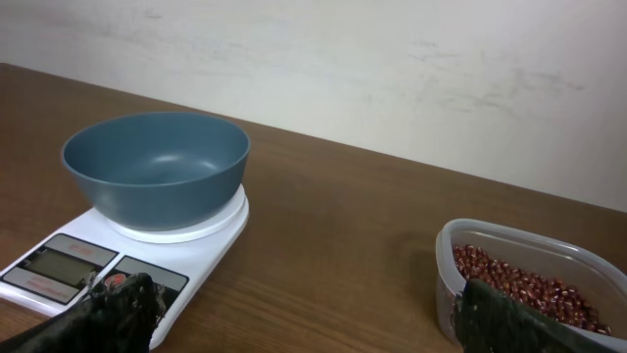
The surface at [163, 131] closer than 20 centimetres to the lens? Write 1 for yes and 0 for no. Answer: 0
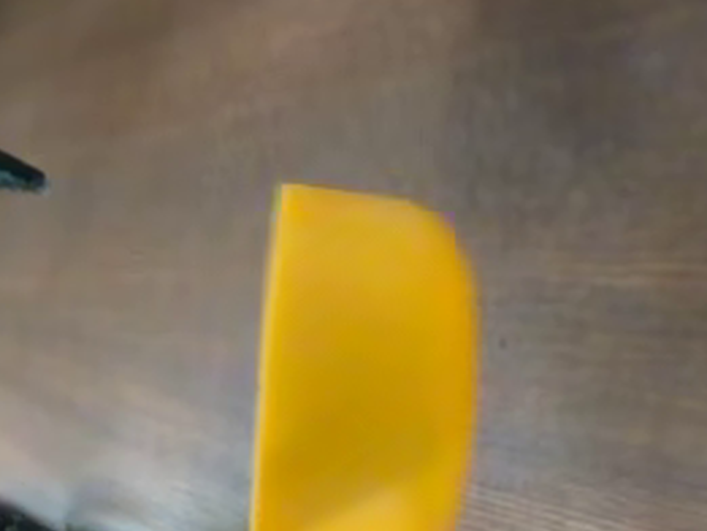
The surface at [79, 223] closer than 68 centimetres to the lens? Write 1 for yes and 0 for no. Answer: 1
